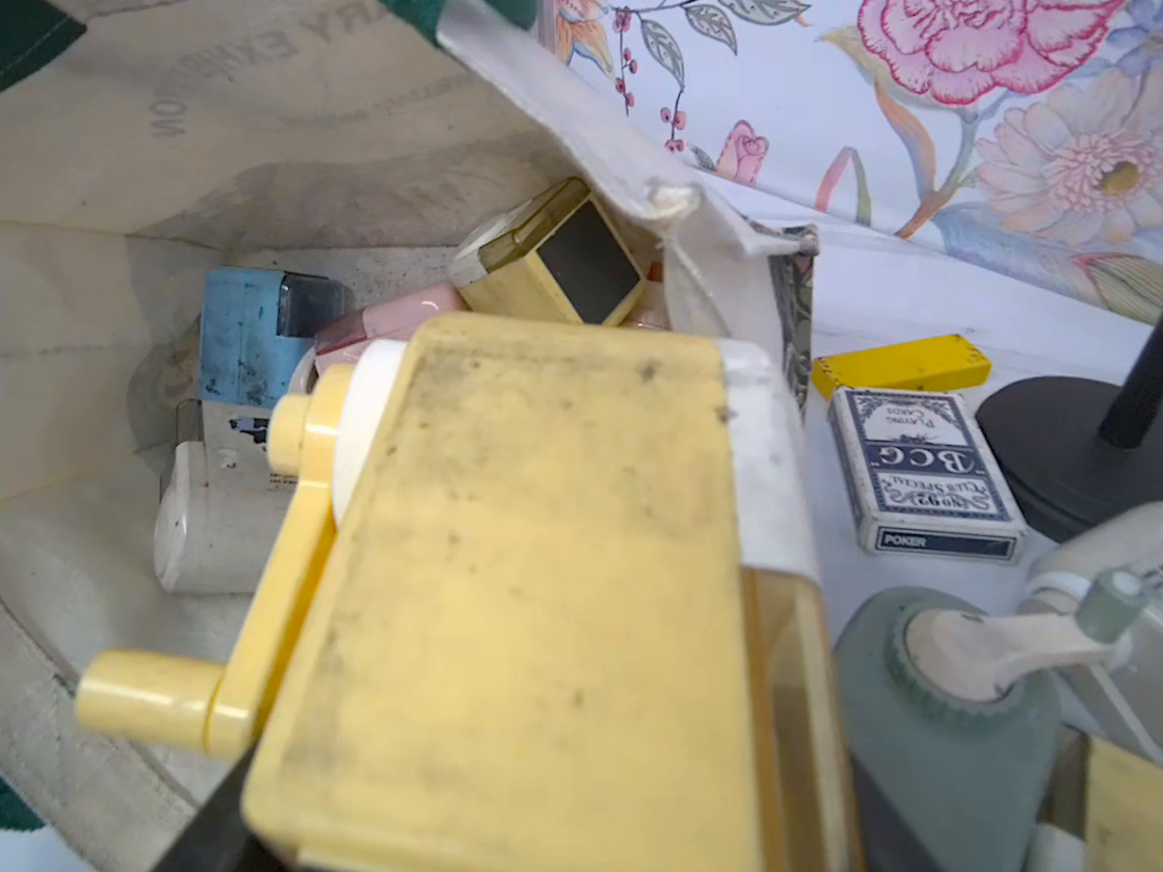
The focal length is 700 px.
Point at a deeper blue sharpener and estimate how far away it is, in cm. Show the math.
Position in the image: (267, 312)
Endpoints: (264, 407), (281, 271)
Size in the image = √((281 - 264)² + (407 - 271)²) = 137 px
Real size ≈ 6.6 cm
Distance = focal length × real size / size in the image = 700 × 6.6 / 137 = 33.7 cm
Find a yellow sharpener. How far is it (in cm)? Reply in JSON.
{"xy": [524, 684], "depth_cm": 7.4}
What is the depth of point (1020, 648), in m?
0.20
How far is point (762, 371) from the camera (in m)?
0.11
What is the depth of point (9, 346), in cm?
27.9
